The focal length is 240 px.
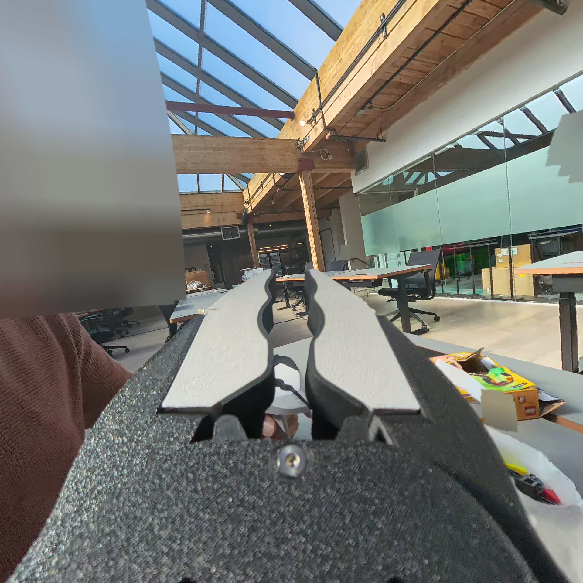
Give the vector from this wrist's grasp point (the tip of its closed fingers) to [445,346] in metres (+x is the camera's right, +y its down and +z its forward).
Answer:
(0.404, 0.153, 0.498)

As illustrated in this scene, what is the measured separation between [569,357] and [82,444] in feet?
7.686

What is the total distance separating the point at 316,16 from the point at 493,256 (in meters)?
4.217

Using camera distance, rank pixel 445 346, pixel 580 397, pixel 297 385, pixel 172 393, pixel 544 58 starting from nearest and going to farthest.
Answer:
pixel 172 393 → pixel 297 385 → pixel 580 397 → pixel 445 346 → pixel 544 58

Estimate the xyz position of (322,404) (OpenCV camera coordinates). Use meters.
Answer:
(0.009, 0.034, 0.073)

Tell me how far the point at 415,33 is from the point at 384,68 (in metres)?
0.449

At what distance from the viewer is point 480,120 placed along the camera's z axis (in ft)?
10.568

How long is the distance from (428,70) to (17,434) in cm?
525.5

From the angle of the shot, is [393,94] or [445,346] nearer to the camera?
[445,346]

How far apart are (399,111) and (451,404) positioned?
549.3 cm

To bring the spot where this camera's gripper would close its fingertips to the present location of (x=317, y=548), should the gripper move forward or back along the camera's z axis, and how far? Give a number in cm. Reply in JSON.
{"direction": "back", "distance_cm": 10.4}

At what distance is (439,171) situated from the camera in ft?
12.803

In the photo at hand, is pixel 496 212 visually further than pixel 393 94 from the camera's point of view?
No

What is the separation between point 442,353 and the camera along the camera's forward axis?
600 mm

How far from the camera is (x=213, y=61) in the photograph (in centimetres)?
437.5

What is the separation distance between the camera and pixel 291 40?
3.855 meters

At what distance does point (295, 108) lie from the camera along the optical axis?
482.6cm

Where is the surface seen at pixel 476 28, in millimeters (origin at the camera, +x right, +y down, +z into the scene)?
(2243, -3198, 2969)

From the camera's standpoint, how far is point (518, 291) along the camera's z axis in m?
3.482

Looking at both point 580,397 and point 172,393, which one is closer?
point 172,393

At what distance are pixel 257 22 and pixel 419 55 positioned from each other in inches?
96.85

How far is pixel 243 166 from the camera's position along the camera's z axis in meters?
4.524

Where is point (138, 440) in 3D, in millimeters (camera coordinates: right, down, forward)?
(-35, 34, 56)

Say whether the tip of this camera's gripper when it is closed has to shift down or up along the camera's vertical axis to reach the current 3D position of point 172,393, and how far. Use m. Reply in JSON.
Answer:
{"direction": "down", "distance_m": 0.037}

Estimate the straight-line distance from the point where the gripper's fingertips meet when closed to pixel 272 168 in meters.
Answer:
5.192

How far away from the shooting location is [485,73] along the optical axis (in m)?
3.076

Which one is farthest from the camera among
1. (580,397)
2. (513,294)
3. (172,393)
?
(513,294)
